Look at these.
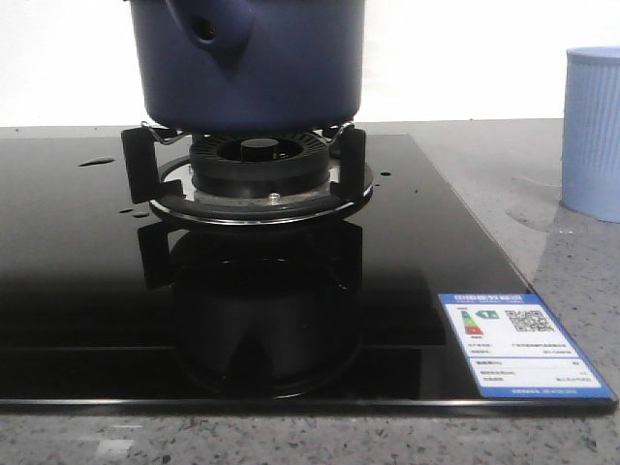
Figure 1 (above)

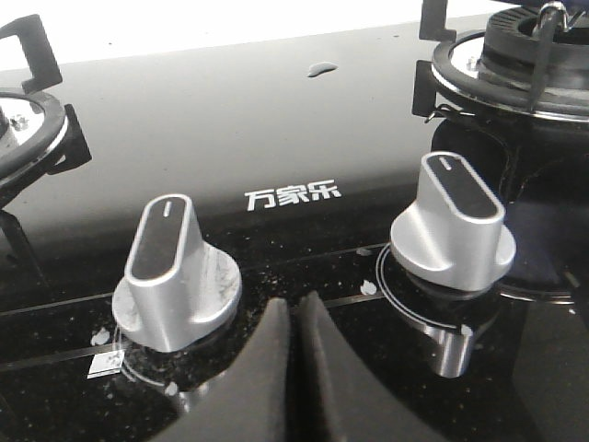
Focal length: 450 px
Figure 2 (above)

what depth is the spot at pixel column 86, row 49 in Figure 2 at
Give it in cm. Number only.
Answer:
52.7
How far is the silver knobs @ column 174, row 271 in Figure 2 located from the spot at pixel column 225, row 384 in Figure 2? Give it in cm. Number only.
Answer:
6.1
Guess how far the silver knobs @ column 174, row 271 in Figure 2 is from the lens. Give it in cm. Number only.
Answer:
13.0
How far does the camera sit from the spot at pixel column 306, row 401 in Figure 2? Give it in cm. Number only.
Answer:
8.9
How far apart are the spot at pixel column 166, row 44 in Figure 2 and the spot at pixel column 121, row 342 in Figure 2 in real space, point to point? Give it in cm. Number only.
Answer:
45.2
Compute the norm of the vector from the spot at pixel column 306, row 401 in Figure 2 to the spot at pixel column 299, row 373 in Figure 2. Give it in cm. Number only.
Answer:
1.1
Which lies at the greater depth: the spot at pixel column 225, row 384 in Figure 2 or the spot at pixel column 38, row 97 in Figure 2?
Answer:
spot at pixel column 38, row 97 in Figure 2
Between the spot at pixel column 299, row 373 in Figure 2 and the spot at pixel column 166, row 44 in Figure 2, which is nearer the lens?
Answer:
spot at pixel column 299, row 373 in Figure 2
